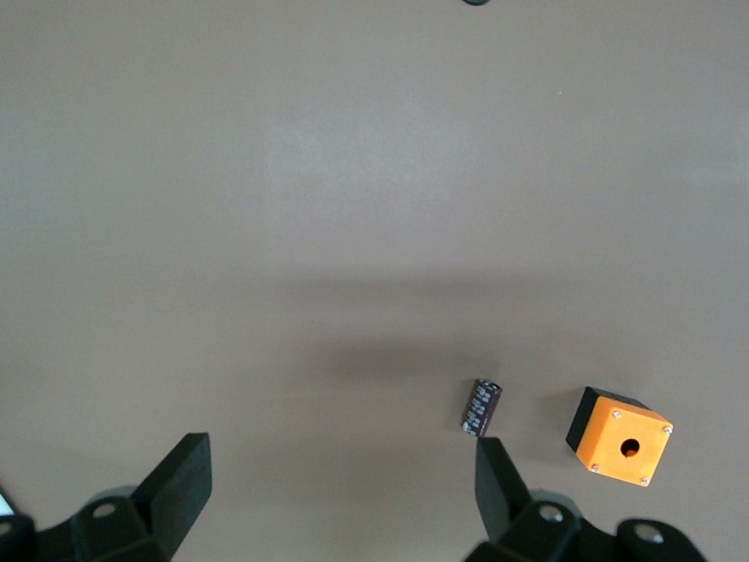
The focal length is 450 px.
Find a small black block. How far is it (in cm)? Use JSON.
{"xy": [483, 406], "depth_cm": 52.0}
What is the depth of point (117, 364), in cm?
54.3
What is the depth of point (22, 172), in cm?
50.8
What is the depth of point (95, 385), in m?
0.548
